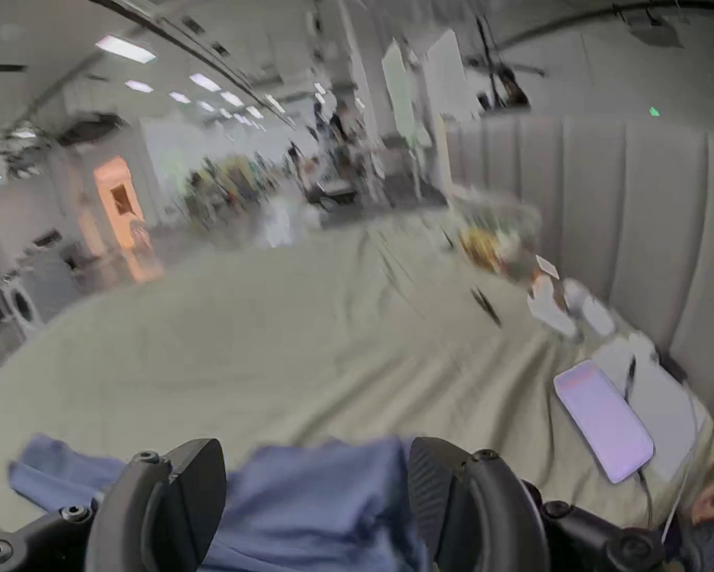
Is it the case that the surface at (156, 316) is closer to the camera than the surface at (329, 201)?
yes
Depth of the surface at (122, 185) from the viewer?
210.3 inches
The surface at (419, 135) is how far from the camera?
135.8 inches
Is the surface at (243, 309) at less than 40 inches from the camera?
yes
